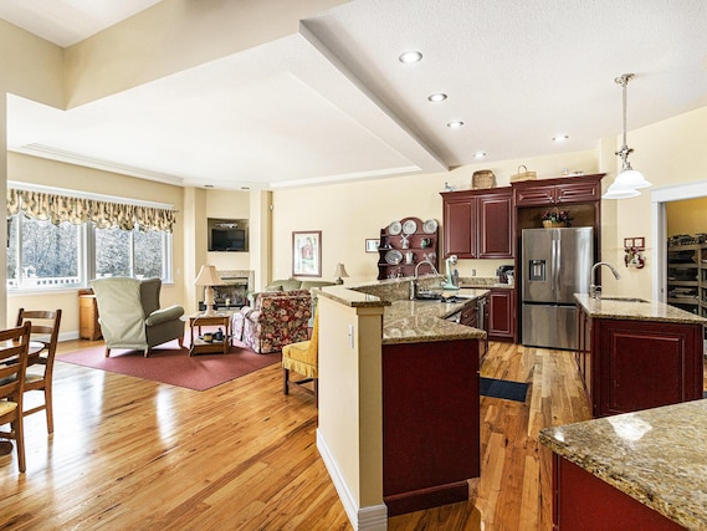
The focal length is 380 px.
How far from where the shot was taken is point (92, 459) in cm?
243

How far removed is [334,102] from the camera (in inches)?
136

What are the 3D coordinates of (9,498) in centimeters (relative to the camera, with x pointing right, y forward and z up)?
(-187, 204, -126)

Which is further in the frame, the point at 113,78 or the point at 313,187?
the point at 313,187

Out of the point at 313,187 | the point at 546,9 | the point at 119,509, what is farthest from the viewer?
the point at 313,187

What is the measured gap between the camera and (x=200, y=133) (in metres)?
4.85

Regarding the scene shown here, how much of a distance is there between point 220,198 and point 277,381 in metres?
5.53

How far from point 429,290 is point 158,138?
4074 mm

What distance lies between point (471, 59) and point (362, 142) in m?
2.40

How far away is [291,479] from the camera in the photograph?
2222 millimetres

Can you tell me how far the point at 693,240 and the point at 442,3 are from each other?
5418 millimetres

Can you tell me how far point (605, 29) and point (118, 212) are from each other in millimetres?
7312

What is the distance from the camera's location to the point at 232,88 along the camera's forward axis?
3347 millimetres

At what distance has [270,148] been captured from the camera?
5521 mm

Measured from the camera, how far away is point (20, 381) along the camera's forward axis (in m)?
2.29

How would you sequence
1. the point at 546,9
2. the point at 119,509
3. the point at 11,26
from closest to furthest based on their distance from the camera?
the point at 119,509 → the point at 546,9 → the point at 11,26

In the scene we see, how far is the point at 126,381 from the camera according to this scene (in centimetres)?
398

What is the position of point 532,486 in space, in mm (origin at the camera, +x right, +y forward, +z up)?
(1008, 2123, -1246)

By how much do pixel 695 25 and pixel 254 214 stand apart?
7.30 metres

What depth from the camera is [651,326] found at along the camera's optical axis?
2.63 metres

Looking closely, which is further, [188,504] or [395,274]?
[395,274]

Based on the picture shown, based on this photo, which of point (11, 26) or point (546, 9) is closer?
point (546, 9)

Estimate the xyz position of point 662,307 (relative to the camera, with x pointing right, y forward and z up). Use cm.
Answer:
(244, 297, -33)
